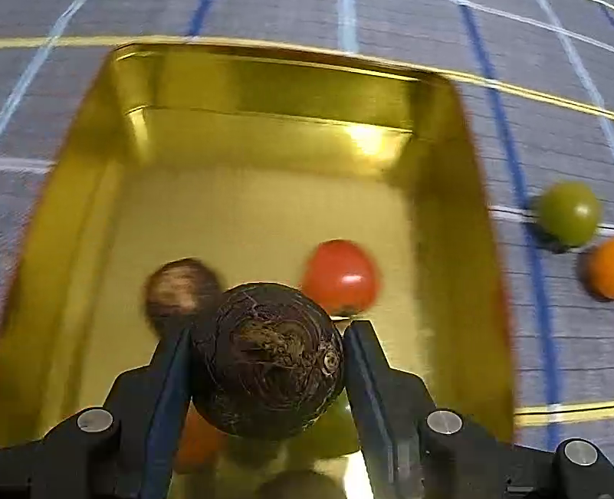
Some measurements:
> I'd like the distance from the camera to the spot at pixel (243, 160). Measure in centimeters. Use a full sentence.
The spot at pixel (243, 160) appears at a camera distance of 23.6 centimeters.
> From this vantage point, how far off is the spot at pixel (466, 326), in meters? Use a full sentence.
The estimated depth of the spot at pixel (466, 326) from the camera is 0.192 meters.
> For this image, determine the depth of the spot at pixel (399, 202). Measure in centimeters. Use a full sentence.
The estimated depth of the spot at pixel (399, 202) from the camera is 23.7 centimeters.
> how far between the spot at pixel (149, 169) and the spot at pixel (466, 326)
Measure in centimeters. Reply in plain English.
Straight-line distance, the spot at pixel (149, 169) to the spot at pixel (466, 326): 16.9 centimeters.
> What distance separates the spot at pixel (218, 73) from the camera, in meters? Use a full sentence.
Seen from the camera, the spot at pixel (218, 73) lies at a depth of 0.222 meters.
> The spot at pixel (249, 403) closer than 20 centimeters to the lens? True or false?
true
